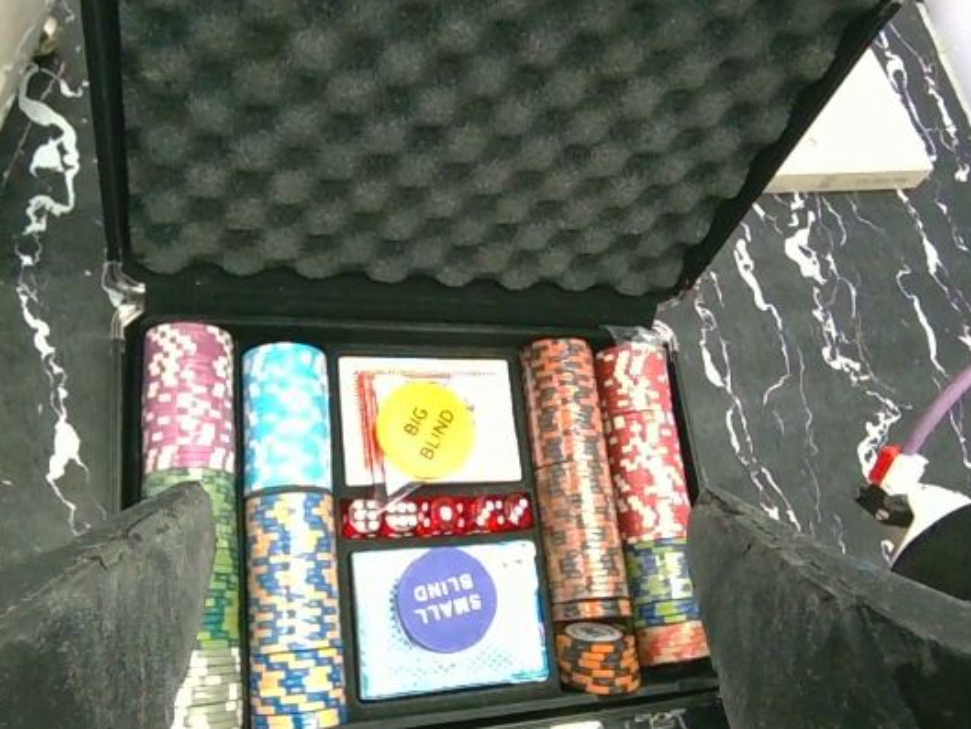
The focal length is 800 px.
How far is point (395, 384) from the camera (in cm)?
39.6
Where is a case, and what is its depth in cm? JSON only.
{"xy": [450, 696], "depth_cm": 36.1}
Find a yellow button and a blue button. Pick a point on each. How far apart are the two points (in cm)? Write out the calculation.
Yellow button: pixel (426, 425), depth ≈ 38.7 cm
Blue button: pixel (446, 599), depth ≈ 36.1 cm
Gap in the image plane ≈ 7.9 cm
Depth gap = 38.7 - 36.1 = 2.6 cm
Total distance = √(gap in the image plane² + depth gap²) = √(7.9² + 2.6²) = 8.3 cm
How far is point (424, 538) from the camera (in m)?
0.383
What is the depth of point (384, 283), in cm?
40.0
